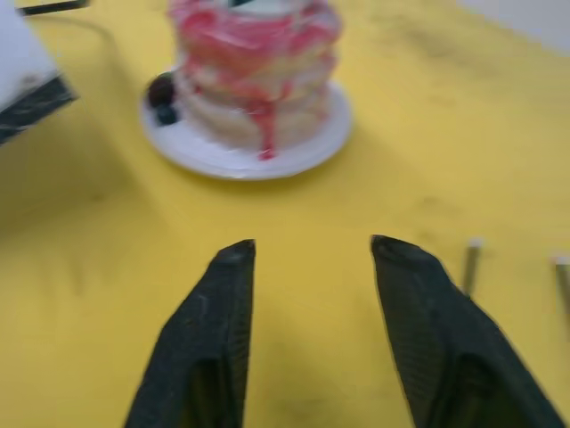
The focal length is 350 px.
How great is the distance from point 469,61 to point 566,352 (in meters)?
0.245

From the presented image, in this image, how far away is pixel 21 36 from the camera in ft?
0.422

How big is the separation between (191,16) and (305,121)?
70 millimetres

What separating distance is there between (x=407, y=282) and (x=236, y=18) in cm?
12.9

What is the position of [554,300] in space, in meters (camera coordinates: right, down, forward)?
(0.122, 0.041, 0.155)

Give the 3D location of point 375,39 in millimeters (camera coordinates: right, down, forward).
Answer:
(79, -151, 302)

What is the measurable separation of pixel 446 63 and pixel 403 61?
0.037 m

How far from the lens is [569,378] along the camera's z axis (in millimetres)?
134

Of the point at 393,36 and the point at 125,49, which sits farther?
the point at 393,36

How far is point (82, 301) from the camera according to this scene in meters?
0.137

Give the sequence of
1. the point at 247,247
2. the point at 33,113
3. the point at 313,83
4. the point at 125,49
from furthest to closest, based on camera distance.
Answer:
the point at 125,49, the point at 313,83, the point at 33,113, the point at 247,247

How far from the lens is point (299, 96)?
0.167 m

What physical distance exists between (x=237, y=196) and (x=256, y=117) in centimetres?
4.1

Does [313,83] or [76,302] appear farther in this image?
[313,83]

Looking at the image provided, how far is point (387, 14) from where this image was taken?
33.6 cm

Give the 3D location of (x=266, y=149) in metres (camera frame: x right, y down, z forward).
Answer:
(-0.010, -0.032, 0.178)

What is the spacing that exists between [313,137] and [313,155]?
1.1cm

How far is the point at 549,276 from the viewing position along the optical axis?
16.3 centimetres

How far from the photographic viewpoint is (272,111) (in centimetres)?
16.6

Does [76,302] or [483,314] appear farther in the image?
[76,302]

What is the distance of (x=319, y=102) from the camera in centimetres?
18.0

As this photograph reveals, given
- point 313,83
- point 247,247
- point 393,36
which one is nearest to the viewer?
point 247,247

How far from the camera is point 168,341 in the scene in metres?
0.062
